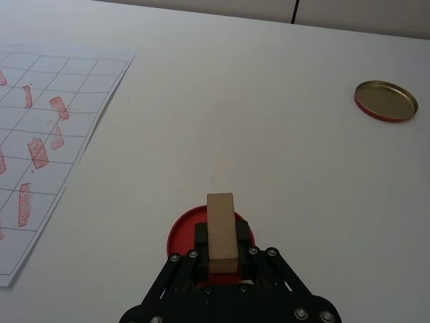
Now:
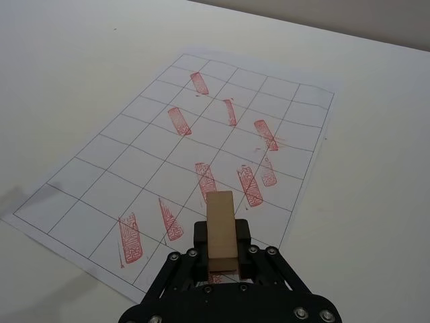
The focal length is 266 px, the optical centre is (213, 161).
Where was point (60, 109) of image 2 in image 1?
out of view
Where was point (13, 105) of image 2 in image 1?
out of view
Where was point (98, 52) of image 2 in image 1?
out of view
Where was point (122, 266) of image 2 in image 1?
out of view
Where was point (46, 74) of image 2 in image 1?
out of view
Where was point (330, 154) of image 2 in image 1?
[113, 113]
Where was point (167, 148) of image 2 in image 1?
out of view
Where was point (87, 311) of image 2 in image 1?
out of view
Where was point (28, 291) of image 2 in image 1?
out of view
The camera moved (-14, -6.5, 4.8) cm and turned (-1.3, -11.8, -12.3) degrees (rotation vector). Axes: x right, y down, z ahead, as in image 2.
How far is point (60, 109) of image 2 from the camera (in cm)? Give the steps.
Match in image 1: out of view, so can't triangulate
Depth ≈ 29.3 cm
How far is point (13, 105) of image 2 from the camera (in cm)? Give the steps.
Match in image 1: out of view, so can't triangulate
Depth ≈ 30.2 cm
